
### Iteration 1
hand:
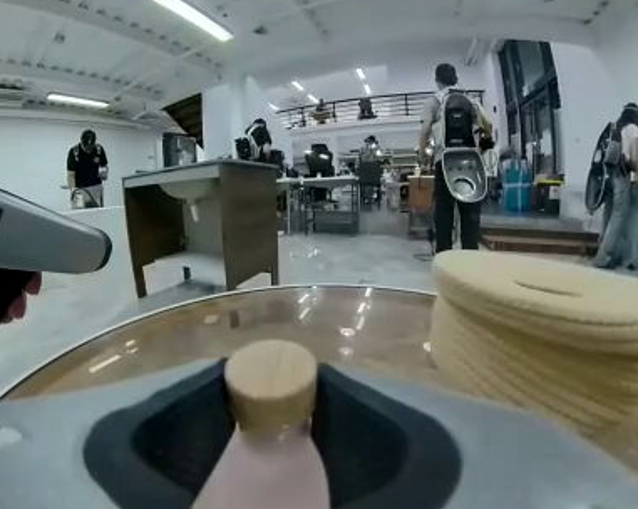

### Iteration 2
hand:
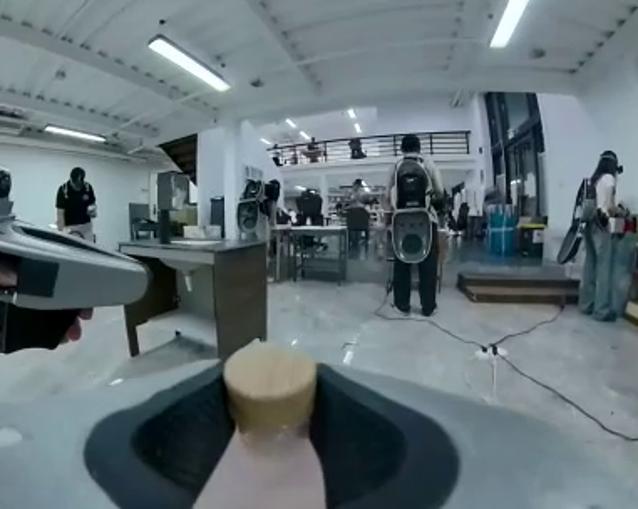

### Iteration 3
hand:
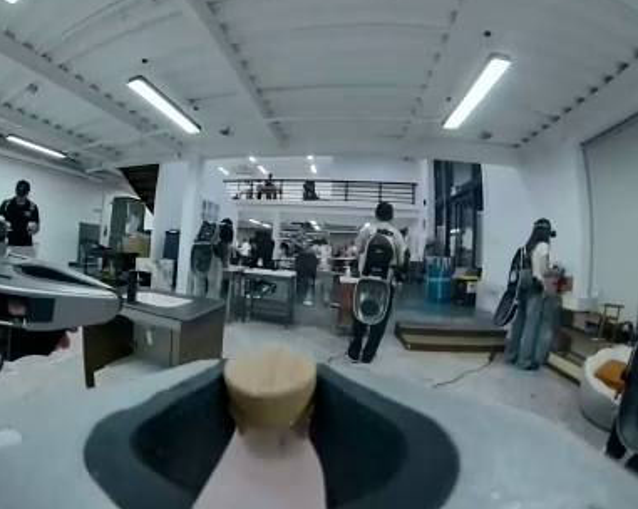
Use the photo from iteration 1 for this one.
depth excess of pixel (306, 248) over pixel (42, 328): 1.97 meters
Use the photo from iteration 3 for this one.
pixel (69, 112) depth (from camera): 2.31 meters
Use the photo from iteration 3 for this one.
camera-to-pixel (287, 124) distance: 3.46 meters
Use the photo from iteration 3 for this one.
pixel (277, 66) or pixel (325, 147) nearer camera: pixel (277, 66)
